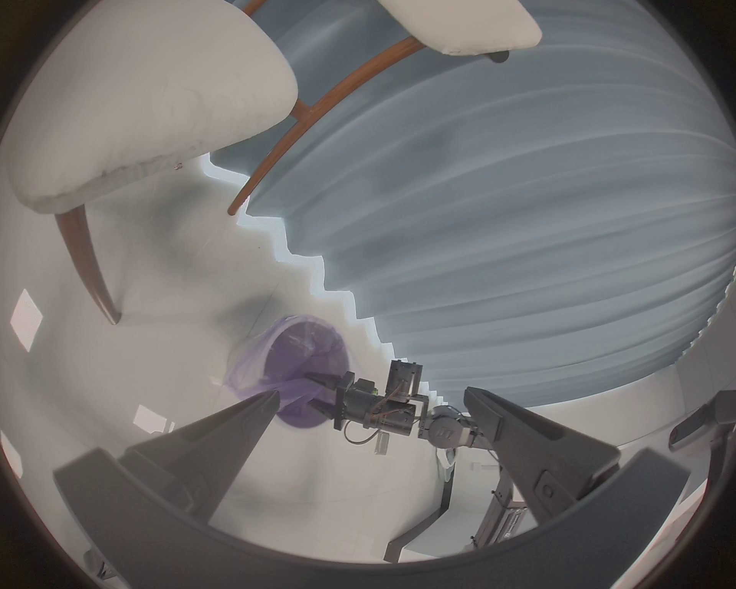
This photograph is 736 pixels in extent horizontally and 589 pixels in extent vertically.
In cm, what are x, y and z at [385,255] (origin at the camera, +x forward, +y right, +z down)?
(63.2, 6.1, -12.6)

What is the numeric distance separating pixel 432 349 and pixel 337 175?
0.86 m

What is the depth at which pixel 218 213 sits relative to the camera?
476mm

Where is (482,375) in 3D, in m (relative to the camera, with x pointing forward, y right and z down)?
(1.065, 0.711, 0.497)

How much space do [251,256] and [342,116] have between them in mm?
458

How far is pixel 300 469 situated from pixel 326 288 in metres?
0.66

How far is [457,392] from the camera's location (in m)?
1.36

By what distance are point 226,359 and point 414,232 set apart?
2.064 feet

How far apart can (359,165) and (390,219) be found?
163 mm

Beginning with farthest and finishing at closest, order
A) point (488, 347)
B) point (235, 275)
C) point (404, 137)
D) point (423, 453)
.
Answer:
point (423, 453), point (488, 347), point (235, 275), point (404, 137)

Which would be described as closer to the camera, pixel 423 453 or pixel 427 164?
pixel 427 164

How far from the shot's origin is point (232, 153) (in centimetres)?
44.1

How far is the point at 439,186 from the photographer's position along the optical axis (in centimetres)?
42.0

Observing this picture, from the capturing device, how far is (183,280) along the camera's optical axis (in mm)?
378

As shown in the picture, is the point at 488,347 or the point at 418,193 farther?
the point at 488,347

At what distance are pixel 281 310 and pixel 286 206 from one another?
32.8cm

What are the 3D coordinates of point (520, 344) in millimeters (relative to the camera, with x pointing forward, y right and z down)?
(759, 706, 227)

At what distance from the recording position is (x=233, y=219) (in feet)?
1.69

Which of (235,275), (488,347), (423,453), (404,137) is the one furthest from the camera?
(423,453)

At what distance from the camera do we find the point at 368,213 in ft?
1.66

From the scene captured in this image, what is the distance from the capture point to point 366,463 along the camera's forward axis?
735 mm

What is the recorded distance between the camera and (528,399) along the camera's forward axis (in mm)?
1287

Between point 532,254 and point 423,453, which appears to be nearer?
point 532,254
